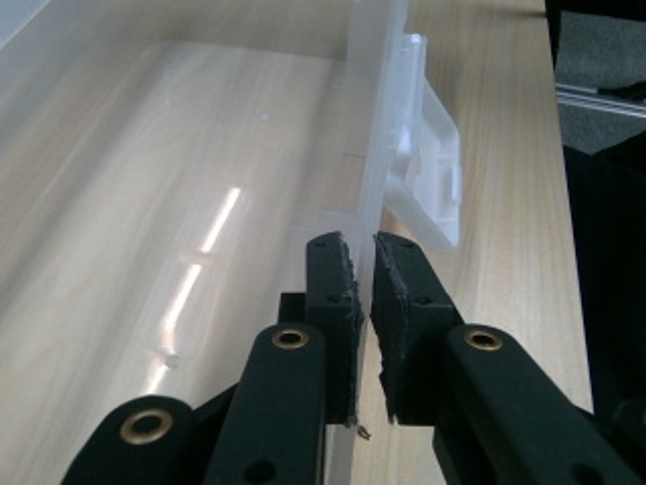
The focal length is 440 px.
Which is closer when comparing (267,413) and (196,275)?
(267,413)

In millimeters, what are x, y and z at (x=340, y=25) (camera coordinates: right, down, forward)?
(13, -170, 340)

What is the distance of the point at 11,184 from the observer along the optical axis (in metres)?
0.243

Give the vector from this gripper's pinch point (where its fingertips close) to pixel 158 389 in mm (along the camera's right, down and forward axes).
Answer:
(-80, 56, 73)

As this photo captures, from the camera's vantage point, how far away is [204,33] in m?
0.329

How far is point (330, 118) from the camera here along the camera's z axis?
280 millimetres

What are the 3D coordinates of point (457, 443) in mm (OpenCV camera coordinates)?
(22, 32, 70)

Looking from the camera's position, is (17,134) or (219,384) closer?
(219,384)

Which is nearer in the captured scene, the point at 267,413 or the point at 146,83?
the point at 267,413

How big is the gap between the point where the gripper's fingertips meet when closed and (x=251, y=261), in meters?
0.118

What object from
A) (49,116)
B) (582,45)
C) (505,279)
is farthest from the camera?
(582,45)

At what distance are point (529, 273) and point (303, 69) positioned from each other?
0.200m

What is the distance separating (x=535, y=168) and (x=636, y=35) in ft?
5.184

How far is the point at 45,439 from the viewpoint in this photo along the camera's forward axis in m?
0.173

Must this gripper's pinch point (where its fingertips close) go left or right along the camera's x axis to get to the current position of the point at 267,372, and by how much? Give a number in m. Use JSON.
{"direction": "left", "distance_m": 0.018}

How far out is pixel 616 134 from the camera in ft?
3.815

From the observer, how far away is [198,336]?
19.9 centimetres

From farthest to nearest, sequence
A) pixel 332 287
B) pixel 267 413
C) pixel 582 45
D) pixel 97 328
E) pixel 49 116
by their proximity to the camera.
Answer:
pixel 582 45 → pixel 49 116 → pixel 97 328 → pixel 332 287 → pixel 267 413

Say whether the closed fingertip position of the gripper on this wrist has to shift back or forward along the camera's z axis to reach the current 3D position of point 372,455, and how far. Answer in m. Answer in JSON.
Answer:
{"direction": "forward", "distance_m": 0.064}

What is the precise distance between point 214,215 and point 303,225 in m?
0.048

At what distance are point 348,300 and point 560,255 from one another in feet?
0.634

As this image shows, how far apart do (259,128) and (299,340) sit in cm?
22.1

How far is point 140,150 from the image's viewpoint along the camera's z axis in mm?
260

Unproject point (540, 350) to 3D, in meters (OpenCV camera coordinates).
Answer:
(0.100, 0.050, 0.201)

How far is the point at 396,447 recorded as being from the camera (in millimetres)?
178

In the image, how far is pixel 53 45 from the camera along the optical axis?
315mm
